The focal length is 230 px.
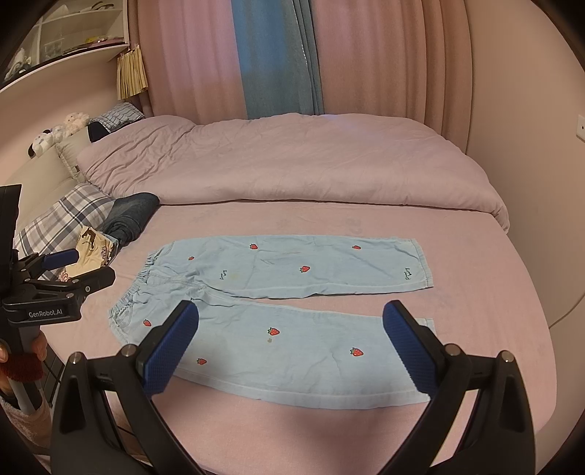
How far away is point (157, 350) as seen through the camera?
2.68 inches

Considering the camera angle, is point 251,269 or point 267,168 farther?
point 267,168

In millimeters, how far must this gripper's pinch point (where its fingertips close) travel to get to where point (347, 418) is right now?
244

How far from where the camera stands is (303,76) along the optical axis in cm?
95.6

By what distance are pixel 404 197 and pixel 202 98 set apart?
4.585 feet

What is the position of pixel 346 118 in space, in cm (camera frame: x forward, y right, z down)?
(98.3, 25.8, -60.2)

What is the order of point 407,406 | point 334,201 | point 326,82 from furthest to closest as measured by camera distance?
point 326,82
point 334,201
point 407,406

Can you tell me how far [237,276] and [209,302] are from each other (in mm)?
85

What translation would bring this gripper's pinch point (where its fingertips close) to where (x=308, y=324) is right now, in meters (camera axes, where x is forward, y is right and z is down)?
(0.226, 0.021, 0.109)

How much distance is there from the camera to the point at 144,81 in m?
0.988

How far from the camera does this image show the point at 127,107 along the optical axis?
3.528ft

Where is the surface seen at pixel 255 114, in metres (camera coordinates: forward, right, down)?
(1.234, -0.246, -0.775)

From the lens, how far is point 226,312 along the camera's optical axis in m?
0.386

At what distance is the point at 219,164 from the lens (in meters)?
0.752

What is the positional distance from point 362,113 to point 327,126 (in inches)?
14.00

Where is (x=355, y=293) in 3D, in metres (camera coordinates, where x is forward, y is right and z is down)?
(0.390, 0.112, 0.103)

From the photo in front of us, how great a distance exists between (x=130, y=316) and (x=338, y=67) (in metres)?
1.401

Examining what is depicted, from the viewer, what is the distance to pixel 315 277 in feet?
1.410

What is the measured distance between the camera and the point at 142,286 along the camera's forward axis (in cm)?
44.5

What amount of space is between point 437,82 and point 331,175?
41.41 inches

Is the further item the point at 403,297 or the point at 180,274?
the point at 180,274

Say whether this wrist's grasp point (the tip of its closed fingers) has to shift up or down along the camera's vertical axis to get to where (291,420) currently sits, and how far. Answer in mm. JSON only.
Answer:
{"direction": "down", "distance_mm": 220}

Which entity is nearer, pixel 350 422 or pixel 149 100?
pixel 350 422

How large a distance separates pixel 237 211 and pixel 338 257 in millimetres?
340

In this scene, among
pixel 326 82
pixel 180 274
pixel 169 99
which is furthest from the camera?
pixel 169 99

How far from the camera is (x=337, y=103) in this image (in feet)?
3.582

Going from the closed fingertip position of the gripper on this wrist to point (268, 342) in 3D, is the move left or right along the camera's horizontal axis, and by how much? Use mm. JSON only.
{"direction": "left", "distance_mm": 45}
